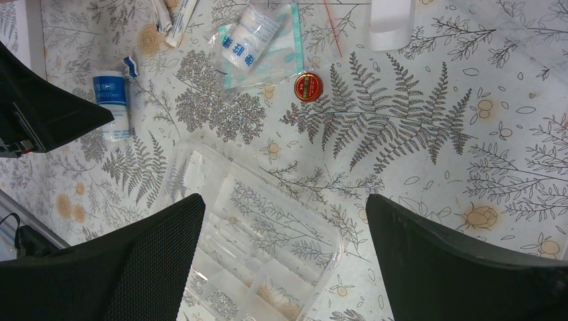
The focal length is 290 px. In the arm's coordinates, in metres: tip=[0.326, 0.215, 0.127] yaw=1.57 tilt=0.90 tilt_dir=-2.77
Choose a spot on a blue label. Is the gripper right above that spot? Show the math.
Blue label: pixel (107, 83)
Going straight down, the gripper lands at: (345, 177)
Offset right in the picture ≈ -0.274 m
Offset up in the picture ≈ 0.105 m
Picture right, in the arm's axes = (cos(yaw), sin(yaw)) = (cos(1.57), sin(1.57)) = (0.001, 1.000)
Picture up, in the arm's axes = (-sin(yaw), cos(yaw)) = (-1.000, 0.001)
Move = offset right × picture right + offset up × picture up = -0.274 × (0.001, 1.000) + 0.105 × (-1.000, 0.001) = (-0.105, -0.274) m
New position = tip + move = (0.326, 0.215) + (-0.105, -0.274) = (0.221, -0.059) m
Distance to move = √((-0.105)² + (-0.274)²) = 0.293 m
Lined up (within 0.02 m)? 0.293 ≥ 0.02, so no
